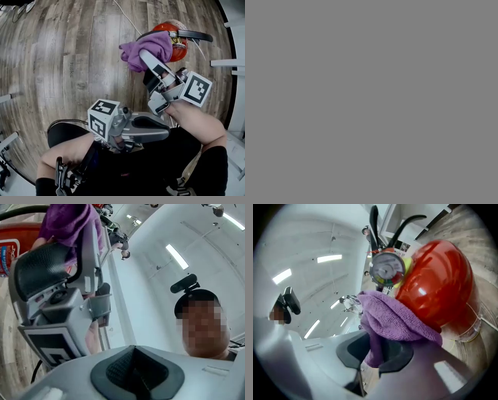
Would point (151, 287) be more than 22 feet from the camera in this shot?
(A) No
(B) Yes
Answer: A
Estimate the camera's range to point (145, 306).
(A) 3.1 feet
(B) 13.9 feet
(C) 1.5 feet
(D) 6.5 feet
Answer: D
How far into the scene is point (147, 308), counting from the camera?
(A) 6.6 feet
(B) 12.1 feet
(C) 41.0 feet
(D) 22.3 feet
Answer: A
